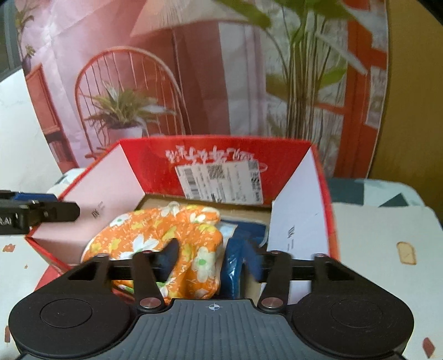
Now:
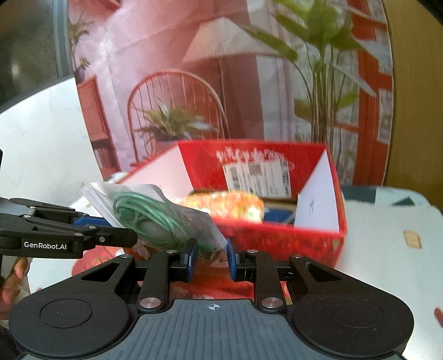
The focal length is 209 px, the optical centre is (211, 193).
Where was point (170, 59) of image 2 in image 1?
[117, 35]
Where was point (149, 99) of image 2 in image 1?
[96, 83]
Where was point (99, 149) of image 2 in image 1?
[53, 142]
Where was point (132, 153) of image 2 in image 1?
[86, 143]
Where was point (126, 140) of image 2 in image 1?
[78, 131]
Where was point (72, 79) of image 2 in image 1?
[21, 70]
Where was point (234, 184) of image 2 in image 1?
[191, 189]
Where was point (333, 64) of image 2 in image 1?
[317, 33]
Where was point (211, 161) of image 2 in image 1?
[160, 162]
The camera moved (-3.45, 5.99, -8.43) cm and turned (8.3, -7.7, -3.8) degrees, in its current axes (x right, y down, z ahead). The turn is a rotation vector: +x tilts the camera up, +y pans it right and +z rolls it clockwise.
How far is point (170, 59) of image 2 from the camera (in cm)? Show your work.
Same point in image 1: (117, 35)
Lens distortion: too large to triangulate
Depth ≈ 55.1 cm
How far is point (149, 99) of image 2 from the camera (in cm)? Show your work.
Same point in image 1: (96, 83)
Lens distortion: too large to triangulate
Depth ≈ 66.0 cm
